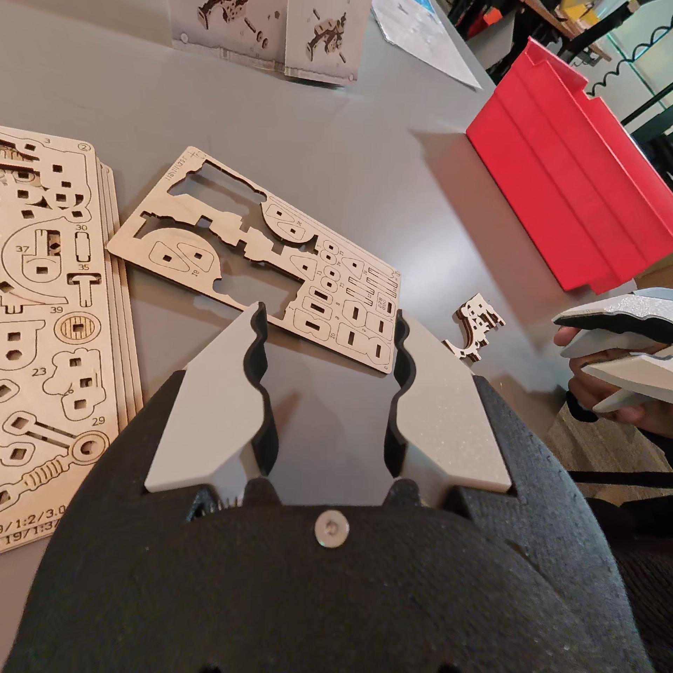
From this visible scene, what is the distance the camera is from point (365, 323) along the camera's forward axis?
7.65 inches

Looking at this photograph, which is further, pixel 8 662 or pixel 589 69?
pixel 589 69

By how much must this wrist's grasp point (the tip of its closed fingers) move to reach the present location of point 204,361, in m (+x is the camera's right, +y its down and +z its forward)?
(-0.045, 0.023, -0.057)

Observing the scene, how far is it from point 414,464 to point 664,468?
289.0cm

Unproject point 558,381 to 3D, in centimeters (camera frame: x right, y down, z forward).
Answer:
(22.2, 4.5, 28.2)

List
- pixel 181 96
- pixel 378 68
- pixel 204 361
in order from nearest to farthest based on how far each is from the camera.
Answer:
pixel 204 361
pixel 181 96
pixel 378 68

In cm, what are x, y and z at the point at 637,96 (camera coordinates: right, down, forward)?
(459.4, -366.2, 431.6)

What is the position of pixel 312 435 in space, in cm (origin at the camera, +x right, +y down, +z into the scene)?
(-1.3, 5.3, 15.0)

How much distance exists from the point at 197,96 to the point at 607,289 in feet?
1.462

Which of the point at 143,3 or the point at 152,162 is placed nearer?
the point at 152,162

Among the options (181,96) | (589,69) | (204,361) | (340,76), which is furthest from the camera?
(589,69)

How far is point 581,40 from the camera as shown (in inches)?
96.86

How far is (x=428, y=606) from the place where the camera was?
42 mm

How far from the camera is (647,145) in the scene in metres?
1.380

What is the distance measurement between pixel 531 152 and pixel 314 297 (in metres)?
0.362

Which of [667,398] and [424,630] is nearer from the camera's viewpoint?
[424,630]

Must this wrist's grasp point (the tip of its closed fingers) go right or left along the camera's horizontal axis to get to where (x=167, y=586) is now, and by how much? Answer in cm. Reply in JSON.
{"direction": "left", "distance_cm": 2.6}

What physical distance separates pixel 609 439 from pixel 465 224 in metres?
2.134

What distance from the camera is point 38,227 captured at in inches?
4.68

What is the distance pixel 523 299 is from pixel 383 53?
374 mm

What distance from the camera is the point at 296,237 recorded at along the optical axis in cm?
18.9

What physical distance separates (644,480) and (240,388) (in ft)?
3.180

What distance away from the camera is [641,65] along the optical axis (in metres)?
4.244

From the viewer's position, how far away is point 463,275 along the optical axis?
274 mm

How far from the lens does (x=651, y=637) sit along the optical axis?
0.174m

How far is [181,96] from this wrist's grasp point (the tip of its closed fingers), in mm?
189

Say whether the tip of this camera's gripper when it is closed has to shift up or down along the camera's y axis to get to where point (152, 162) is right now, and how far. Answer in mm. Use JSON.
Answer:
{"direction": "up", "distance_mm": 88}
